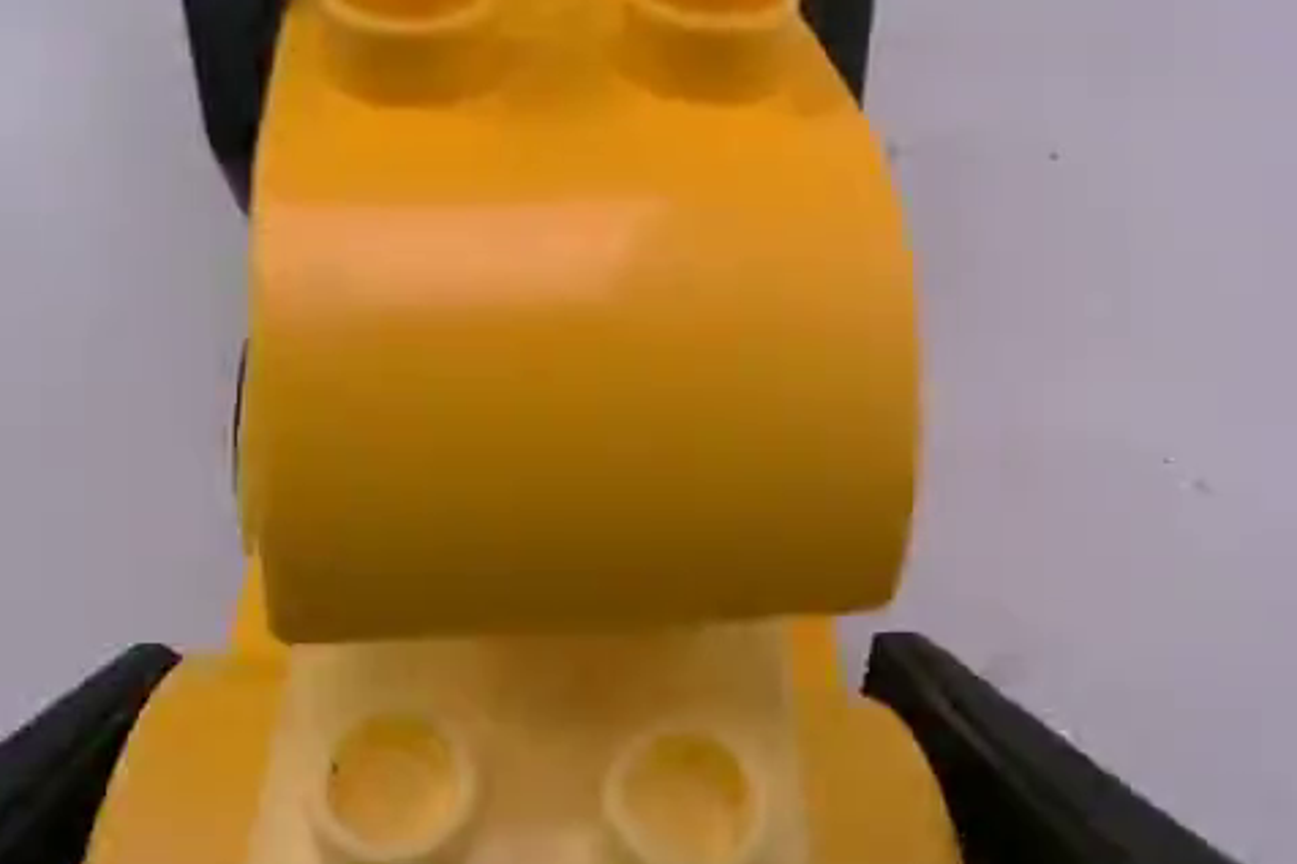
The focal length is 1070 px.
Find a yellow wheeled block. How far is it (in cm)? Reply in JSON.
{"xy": [584, 309], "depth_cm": 5.1}
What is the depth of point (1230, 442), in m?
0.13
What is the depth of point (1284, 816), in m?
0.10
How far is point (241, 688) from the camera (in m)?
0.07
